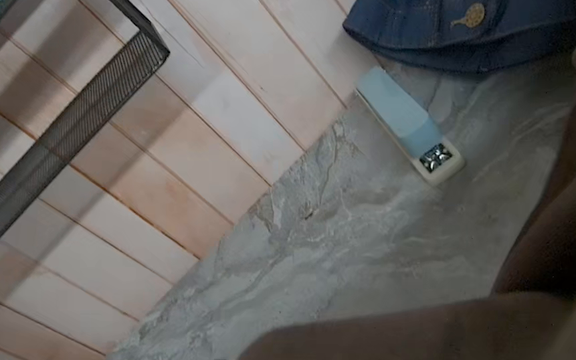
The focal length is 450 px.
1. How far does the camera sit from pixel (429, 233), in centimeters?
42.8 cm.
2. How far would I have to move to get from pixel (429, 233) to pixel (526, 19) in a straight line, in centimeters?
18.4 cm.
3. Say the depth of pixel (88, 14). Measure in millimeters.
431 mm.
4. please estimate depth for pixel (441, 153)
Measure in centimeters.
44.3 cm.
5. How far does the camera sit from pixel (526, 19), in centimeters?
36.2 cm.
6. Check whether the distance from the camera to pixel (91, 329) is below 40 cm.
No.
